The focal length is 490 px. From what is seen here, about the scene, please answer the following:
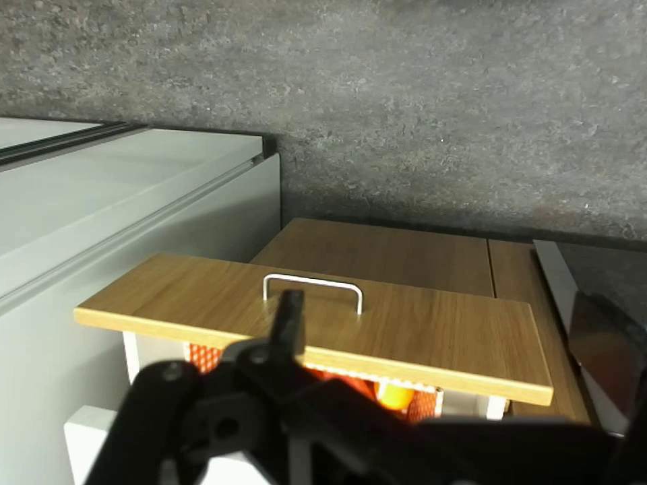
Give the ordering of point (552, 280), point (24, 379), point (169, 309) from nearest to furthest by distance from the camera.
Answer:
1. point (169, 309)
2. point (24, 379)
3. point (552, 280)

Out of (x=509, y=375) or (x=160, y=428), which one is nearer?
(x=160, y=428)

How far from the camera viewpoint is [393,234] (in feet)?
3.645

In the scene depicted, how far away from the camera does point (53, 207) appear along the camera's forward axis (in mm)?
652

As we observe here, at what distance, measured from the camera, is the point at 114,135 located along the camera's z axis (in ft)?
3.609

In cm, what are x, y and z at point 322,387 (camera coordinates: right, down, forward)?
(0.0, 2.8, 9.7)

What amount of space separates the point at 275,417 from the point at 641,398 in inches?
2.80

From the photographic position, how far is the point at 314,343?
44.6 cm

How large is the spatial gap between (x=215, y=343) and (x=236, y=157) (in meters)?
0.637

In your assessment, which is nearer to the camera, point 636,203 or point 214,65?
point 636,203

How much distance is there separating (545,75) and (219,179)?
724 millimetres

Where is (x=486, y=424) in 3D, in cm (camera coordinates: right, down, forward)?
(3.2, 3.5, 9.5)

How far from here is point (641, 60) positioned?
994 mm

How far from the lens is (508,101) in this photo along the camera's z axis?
1.086 meters

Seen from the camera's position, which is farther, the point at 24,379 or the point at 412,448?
the point at 24,379

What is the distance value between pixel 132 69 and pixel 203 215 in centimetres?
64.9

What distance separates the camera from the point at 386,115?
117.2 cm

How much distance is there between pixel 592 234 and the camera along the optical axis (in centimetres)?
113.8

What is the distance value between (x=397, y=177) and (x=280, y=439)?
114.7cm

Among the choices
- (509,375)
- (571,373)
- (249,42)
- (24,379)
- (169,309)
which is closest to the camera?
(509,375)

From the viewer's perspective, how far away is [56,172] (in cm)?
81.4

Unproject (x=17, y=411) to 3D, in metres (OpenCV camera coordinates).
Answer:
(-0.329, 0.183, 0.544)

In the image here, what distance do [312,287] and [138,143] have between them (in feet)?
2.215
